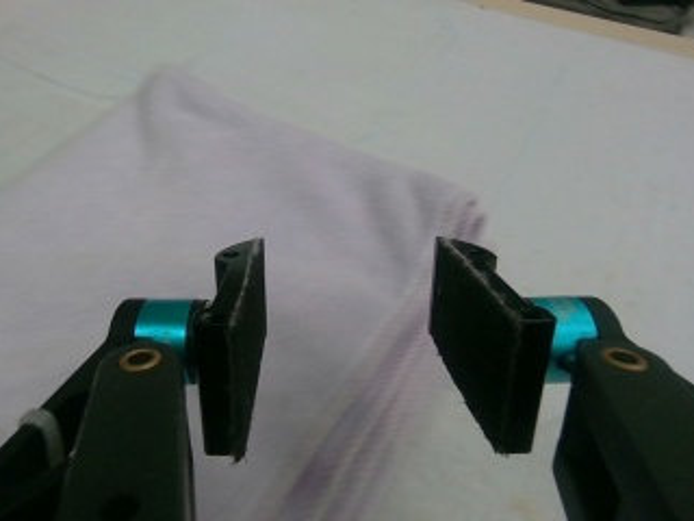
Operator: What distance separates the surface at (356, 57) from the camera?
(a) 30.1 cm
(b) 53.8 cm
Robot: (a)
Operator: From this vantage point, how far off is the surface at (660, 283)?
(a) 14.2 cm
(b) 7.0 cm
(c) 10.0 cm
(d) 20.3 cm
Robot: (d)
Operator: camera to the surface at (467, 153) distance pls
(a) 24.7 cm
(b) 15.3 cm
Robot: (a)
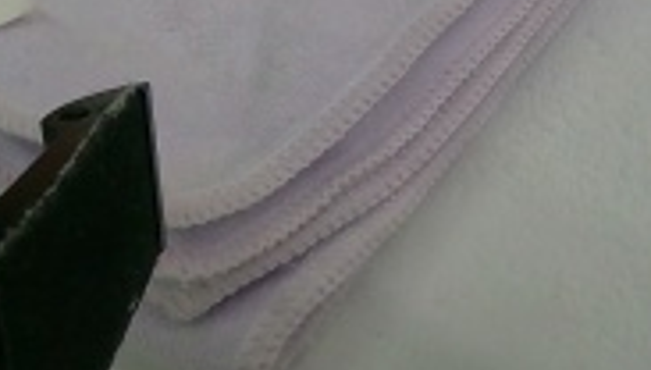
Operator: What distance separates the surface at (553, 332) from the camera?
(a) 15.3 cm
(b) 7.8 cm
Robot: (a)
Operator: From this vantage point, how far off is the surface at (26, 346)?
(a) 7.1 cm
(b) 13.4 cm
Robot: (a)
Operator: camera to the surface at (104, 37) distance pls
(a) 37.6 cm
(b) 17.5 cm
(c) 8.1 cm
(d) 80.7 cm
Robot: (b)
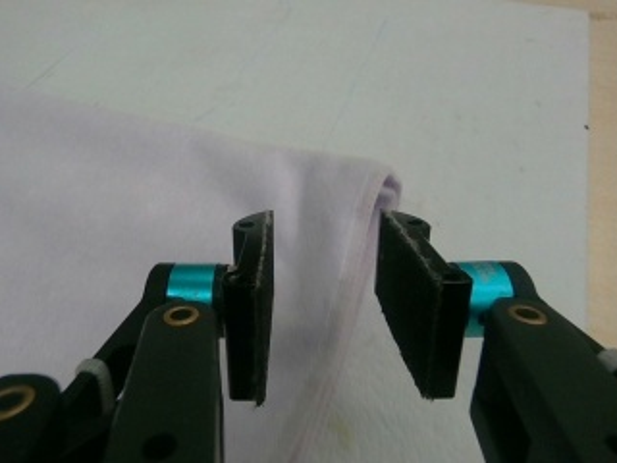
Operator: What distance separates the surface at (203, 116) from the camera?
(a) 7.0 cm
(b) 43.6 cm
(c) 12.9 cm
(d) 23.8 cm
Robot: (d)
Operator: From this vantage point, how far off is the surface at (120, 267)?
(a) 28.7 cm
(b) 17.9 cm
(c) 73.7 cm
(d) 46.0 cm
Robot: (b)
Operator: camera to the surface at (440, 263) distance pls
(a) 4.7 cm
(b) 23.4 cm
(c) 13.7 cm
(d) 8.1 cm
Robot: (d)
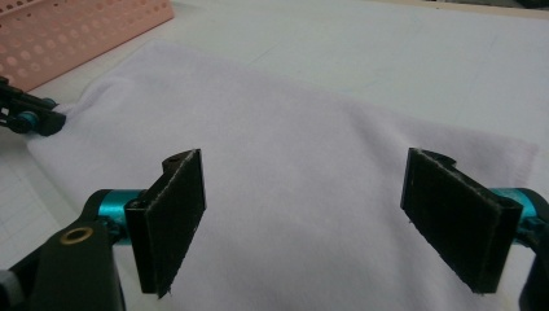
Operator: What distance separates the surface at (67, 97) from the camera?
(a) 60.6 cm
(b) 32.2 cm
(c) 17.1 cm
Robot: (b)
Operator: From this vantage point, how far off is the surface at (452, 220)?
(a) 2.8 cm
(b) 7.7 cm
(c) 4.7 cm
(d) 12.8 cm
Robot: (b)
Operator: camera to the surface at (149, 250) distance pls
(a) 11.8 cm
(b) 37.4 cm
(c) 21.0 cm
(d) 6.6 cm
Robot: (d)
